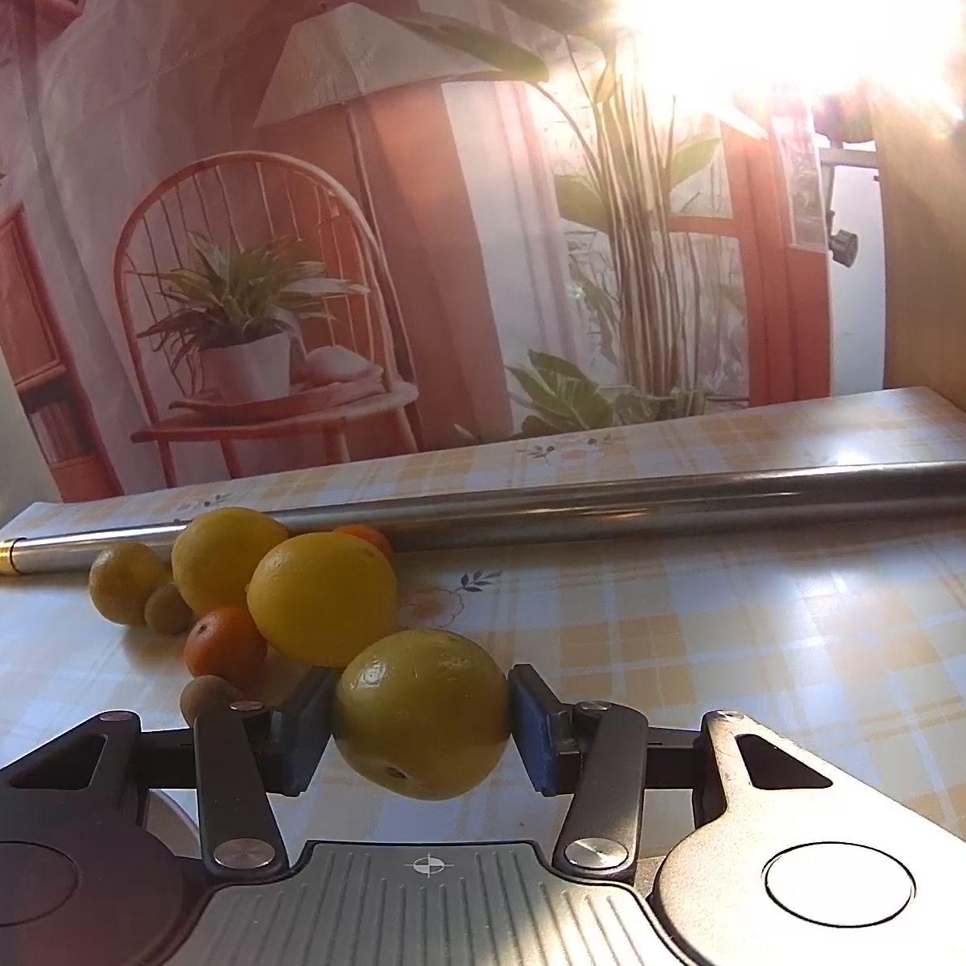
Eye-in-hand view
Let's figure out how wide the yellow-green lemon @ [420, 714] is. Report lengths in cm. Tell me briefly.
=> For the yellow-green lemon @ [420, 714], the width is 4 cm.
